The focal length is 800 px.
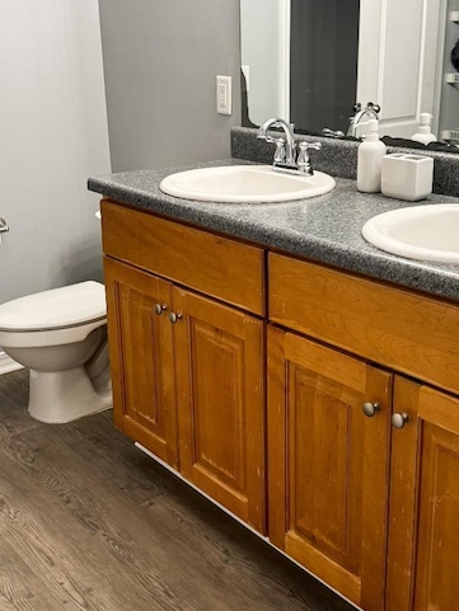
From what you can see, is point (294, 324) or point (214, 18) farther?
point (214, 18)

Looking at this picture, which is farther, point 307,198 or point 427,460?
point 307,198

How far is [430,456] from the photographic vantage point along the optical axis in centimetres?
143

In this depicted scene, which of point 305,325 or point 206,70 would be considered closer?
point 305,325

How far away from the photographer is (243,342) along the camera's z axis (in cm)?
182

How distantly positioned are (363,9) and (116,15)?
1.17m

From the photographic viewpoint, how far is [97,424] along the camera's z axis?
108 inches

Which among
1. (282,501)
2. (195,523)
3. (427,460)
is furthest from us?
(195,523)

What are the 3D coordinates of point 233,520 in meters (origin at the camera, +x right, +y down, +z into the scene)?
(0.01, 0.58, 2.19)

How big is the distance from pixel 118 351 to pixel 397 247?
114cm

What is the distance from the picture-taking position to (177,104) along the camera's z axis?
2.74 meters

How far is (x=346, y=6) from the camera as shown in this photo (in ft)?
7.00

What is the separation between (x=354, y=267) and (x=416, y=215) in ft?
1.02

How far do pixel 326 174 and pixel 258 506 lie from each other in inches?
35.9

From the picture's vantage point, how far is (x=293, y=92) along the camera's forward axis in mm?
2355

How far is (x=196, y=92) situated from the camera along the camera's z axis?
8.68 feet

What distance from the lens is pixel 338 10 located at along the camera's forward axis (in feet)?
7.07

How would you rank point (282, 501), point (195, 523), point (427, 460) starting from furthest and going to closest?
1. point (195, 523)
2. point (282, 501)
3. point (427, 460)

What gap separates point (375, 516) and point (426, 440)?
0.78ft

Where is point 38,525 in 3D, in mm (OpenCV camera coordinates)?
(-515, 595, 2211)

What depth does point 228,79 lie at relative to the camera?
251 cm

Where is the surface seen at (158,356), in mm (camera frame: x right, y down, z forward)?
(-189, 135, 2152)

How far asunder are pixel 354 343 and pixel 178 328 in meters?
0.62
